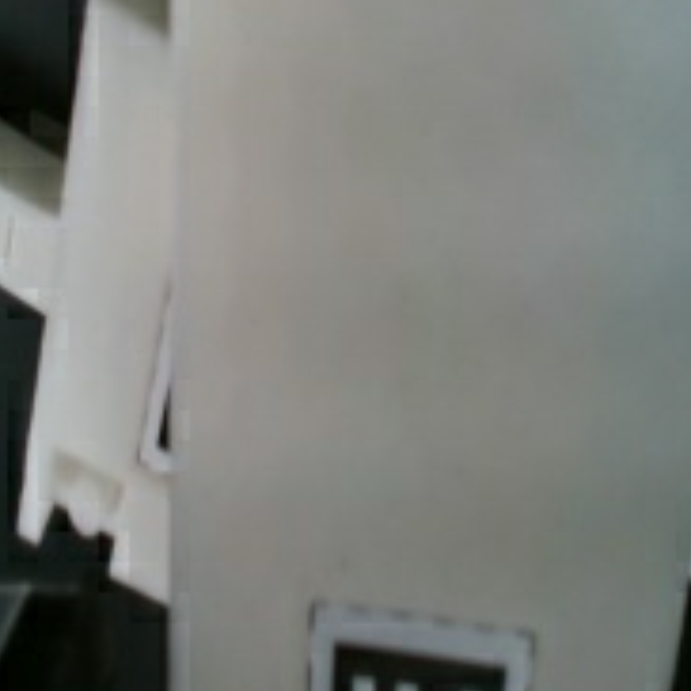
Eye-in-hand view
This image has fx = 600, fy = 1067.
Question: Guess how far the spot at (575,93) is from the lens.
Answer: 6.0 centimetres

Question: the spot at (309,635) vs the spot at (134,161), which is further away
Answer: The spot at (134,161)

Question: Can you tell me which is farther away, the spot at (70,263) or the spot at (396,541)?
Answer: The spot at (70,263)

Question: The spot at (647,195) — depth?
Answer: 6.2 centimetres

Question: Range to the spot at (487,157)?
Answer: 6.1 centimetres

